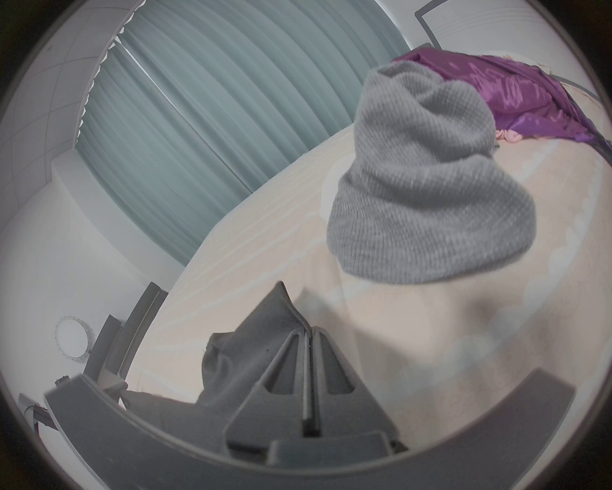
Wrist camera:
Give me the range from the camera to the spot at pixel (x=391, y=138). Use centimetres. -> 8.6
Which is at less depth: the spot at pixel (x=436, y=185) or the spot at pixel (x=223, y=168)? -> spot at pixel (x=436, y=185)
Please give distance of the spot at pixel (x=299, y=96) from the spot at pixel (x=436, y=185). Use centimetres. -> 130.8
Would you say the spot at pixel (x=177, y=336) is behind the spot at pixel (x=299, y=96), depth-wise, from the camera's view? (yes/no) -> no
